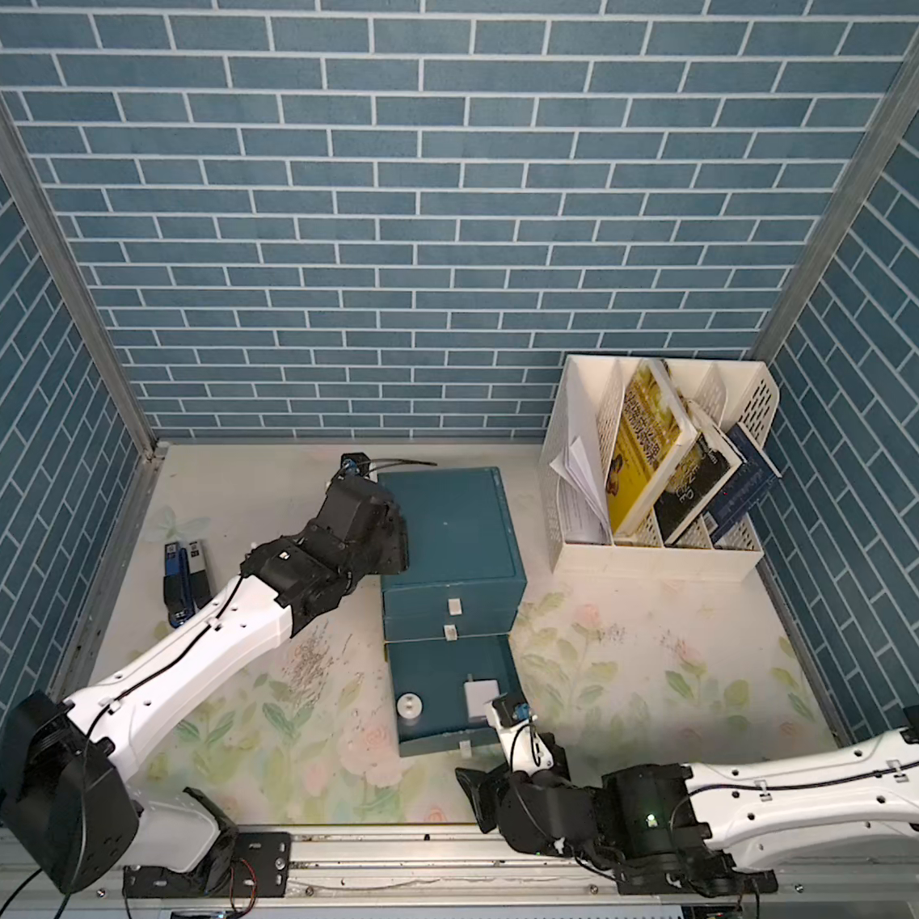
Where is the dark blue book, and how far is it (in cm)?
(756, 472), 97.5 cm
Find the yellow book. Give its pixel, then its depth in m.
(658, 428), 0.934 m
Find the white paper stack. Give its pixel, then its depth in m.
(571, 461), 0.854 m
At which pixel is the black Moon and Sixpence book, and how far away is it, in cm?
(699, 477), 97.3 cm
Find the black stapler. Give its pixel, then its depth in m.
(196, 548), 1.027 m
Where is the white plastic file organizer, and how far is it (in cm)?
(652, 467), 94.4 cm
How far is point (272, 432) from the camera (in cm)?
126.2
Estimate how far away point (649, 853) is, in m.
0.52
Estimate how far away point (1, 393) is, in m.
0.83
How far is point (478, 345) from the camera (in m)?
1.09
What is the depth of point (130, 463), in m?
1.23
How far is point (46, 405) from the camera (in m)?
0.94
